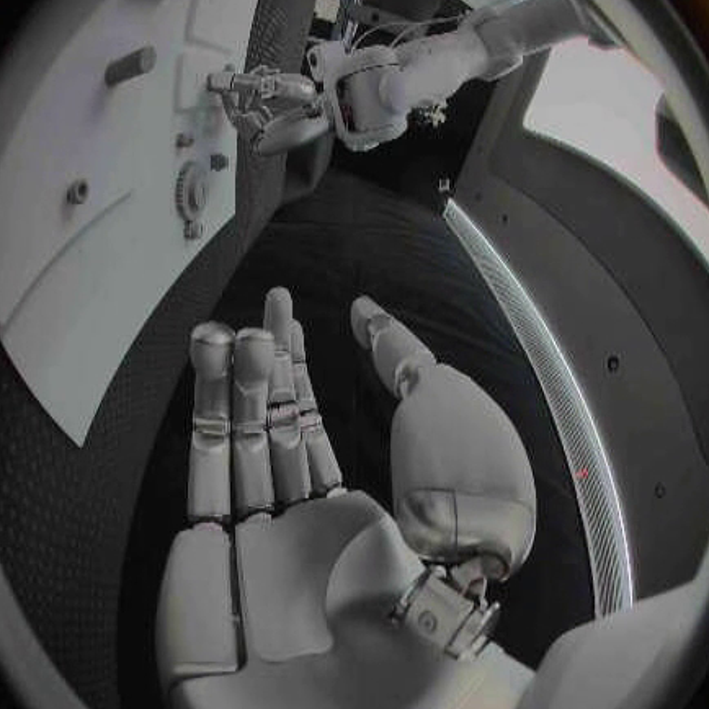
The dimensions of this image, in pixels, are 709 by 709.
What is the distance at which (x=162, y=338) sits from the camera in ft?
0.706

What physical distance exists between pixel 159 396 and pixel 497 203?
2.217 meters

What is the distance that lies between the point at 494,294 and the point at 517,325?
11.64 inches

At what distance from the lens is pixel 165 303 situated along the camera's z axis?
0.699 ft

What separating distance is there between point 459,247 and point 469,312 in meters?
0.823

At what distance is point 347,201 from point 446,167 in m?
1.253

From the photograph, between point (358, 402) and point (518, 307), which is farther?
point (518, 307)

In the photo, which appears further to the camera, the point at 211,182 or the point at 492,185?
the point at 492,185

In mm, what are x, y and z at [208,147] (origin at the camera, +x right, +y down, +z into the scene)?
(-186, -218, 202)

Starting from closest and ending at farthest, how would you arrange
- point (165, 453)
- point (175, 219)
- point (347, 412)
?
point (175, 219) < point (165, 453) < point (347, 412)

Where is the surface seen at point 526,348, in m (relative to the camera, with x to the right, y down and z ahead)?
(1.121, -0.041, 1.191)

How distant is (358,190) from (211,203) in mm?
1922

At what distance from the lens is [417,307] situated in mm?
1104

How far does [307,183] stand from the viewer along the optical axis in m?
1.127

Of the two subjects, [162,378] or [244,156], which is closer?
[162,378]

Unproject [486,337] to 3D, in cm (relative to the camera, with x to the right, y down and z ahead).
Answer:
(76.0, -8.5, 115.4)

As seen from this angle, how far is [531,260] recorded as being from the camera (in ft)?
3.913

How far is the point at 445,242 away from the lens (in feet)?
5.640

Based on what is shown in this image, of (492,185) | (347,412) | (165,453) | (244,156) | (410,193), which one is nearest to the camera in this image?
(244,156)

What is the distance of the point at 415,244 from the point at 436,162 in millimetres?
1150

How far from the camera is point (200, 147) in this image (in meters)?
0.185

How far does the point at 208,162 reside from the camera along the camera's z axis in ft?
0.696

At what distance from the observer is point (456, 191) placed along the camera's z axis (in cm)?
203.4
